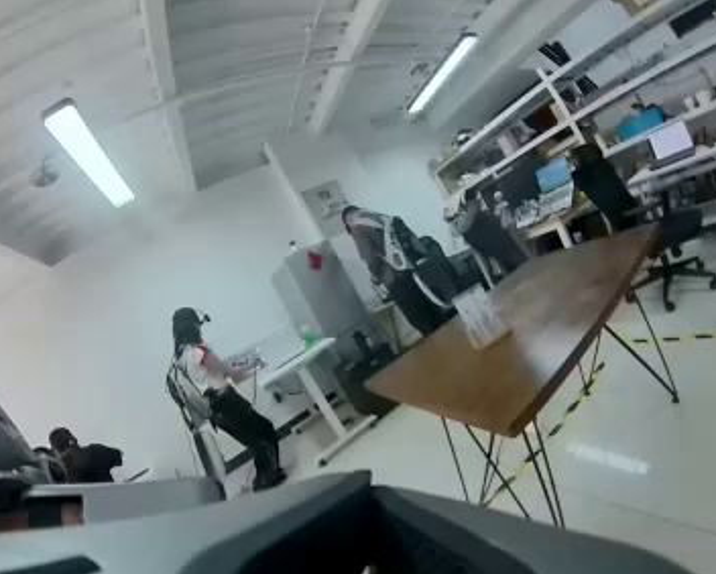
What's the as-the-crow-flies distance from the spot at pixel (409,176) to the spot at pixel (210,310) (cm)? Roughly 298 cm
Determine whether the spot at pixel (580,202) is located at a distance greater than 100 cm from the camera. Yes
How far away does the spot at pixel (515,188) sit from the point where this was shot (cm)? Roughly 284 cm
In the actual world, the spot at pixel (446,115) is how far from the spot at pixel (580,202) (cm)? Roughly 265 cm
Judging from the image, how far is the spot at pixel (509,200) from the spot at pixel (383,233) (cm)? Roughly 145 cm
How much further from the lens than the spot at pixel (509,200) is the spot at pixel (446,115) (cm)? Roughly 120 cm
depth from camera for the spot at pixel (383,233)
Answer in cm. Roughly 254 cm
